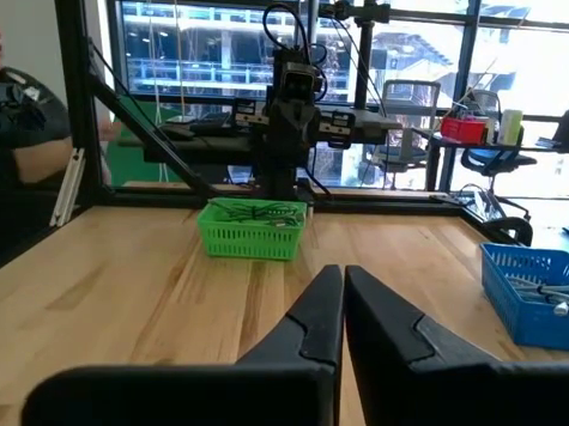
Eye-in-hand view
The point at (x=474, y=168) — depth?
approx. 3.11 m

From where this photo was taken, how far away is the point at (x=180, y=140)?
approx. 1.10 m

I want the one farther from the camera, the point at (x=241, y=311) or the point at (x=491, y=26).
the point at (x=491, y=26)

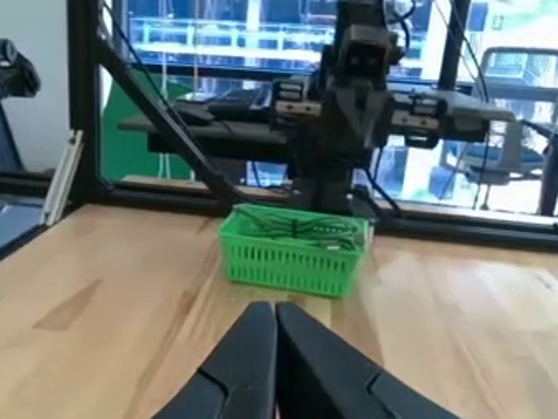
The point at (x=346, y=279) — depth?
approx. 0.54 m

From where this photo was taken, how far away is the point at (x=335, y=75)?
approx. 0.60 m

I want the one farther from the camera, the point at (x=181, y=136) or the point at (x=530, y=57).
the point at (x=530, y=57)

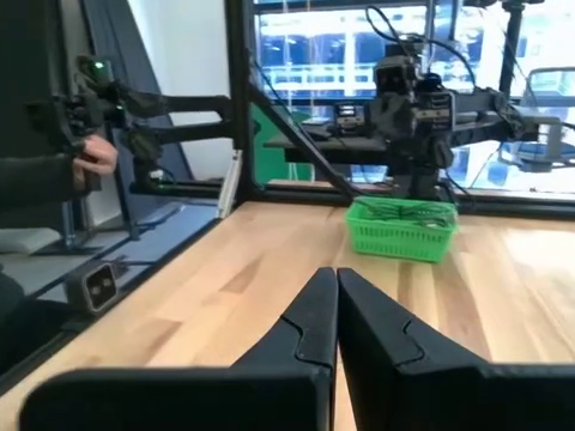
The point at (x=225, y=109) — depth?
approx. 0.78 m

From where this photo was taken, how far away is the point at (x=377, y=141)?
approx. 1.09 m

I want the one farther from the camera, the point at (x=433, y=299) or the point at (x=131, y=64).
the point at (x=131, y=64)

